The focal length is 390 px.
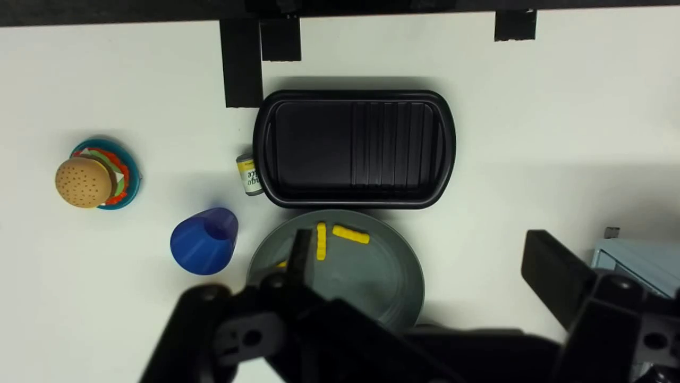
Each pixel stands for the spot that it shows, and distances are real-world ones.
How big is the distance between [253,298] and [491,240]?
0.512 meters

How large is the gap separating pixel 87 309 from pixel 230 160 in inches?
13.42

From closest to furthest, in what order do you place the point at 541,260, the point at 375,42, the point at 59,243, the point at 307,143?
the point at 541,260, the point at 375,42, the point at 307,143, the point at 59,243

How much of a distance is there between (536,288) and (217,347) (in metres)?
0.117

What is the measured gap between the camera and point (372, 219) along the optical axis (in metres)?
0.527

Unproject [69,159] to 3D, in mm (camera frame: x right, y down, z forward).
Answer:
(-343, -42, 491)

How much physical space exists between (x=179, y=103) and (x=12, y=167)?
0.261 m

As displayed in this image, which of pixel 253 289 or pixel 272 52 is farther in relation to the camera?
pixel 272 52

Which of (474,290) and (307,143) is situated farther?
(474,290)

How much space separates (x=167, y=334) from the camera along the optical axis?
0.093 meters

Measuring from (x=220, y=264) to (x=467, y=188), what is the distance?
0.351 metres

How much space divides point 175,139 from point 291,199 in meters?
0.179

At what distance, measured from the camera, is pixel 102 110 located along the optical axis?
523mm

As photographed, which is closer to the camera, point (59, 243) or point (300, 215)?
point (300, 215)

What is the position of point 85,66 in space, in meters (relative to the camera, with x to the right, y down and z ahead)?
(-0.334, -0.165, 0.507)

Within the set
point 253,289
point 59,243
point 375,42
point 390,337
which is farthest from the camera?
point 59,243

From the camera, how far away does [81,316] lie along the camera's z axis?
2.016 feet

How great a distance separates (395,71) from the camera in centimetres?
50.2

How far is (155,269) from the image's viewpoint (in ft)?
1.932

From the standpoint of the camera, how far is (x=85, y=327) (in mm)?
621

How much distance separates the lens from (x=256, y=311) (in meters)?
0.112

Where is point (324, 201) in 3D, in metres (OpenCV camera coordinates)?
(-0.024, 0.011, 0.527)

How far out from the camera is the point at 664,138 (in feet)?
1.705
